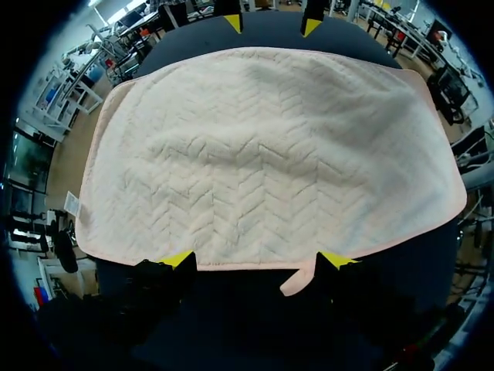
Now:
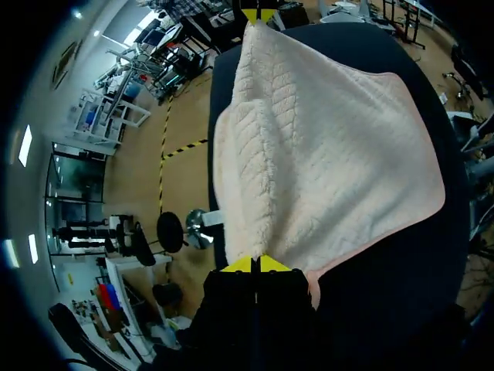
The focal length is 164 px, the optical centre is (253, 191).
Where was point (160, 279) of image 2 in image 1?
[91, 288]
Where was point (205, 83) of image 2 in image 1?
hidden
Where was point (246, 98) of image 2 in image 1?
moved
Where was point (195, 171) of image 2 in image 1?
hidden
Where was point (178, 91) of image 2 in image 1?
hidden
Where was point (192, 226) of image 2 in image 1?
hidden
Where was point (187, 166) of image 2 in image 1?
hidden
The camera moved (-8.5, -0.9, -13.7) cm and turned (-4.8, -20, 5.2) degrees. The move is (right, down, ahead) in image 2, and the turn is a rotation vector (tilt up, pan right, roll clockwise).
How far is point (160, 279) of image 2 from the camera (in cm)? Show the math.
Match in image 1: (91, 288)
Lens distortion: too large to triangulate
Depth ~ 157.3 cm
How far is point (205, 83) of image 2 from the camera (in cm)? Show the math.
Match in image 1: hidden, so can't triangulate
Depth ~ 152.9 cm
